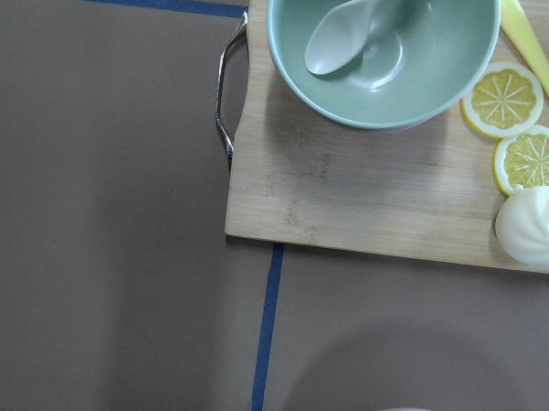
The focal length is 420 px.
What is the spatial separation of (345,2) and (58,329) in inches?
13.29

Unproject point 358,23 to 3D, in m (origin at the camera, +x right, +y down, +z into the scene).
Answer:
(0.057, -0.124, 0.288)

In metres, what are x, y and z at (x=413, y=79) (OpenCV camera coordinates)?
(0.097, -0.088, 0.297)

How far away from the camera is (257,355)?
340 mm

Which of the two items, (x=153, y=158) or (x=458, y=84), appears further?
(x=153, y=158)

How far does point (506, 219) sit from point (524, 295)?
70 millimetres

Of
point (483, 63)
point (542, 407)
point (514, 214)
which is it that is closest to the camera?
point (483, 63)

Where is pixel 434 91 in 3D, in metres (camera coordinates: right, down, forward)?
(0.104, -0.074, 0.275)

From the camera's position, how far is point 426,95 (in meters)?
0.277

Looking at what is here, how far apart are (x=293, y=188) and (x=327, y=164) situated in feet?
0.105

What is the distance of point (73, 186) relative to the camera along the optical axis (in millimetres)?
342

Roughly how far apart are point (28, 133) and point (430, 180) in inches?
12.71

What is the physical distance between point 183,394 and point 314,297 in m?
0.132

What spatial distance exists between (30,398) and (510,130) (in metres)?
0.439

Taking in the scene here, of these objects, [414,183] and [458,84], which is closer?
[458,84]

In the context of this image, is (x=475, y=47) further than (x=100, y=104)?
No

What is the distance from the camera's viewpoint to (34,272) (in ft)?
1.129

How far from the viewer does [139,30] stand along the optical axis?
0.339m

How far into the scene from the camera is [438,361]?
0.337 meters

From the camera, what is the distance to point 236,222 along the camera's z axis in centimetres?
33.1

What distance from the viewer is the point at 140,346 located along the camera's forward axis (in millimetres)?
343

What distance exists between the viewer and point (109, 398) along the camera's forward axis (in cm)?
34.4

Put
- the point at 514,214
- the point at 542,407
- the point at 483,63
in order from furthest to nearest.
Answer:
the point at 542,407 → the point at 514,214 → the point at 483,63
